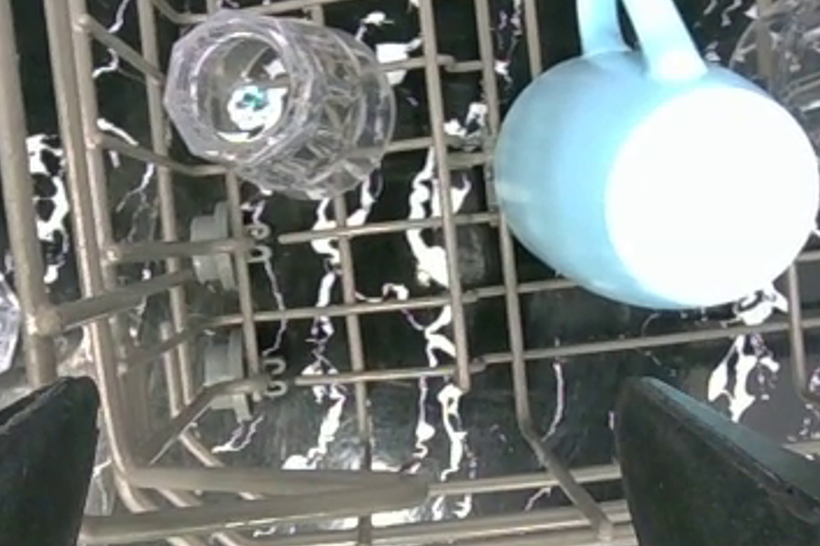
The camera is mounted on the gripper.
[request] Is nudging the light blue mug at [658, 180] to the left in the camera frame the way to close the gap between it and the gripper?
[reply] Yes.
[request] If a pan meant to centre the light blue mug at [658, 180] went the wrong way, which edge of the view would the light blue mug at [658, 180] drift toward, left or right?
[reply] Right.
